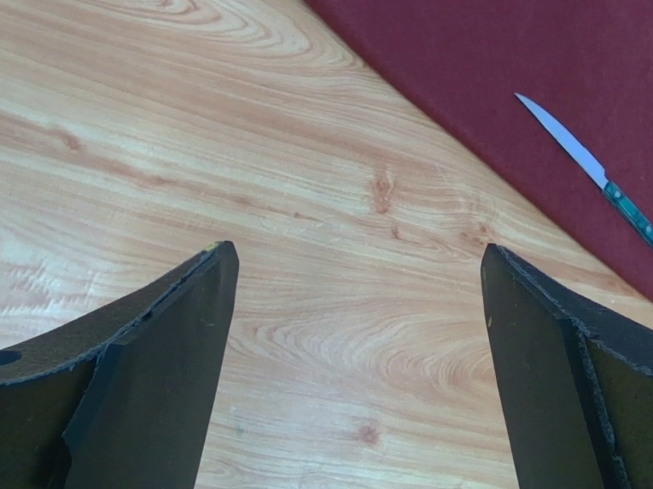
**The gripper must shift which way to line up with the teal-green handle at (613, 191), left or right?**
right

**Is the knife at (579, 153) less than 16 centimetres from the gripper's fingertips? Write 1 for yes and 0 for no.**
0

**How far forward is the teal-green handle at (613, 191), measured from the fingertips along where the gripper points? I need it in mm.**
238 millimetres

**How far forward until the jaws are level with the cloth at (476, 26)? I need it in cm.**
32.8 centimetres

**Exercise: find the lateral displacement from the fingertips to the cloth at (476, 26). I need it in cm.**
9.7 centimetres right

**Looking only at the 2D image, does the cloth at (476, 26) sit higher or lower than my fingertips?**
higher

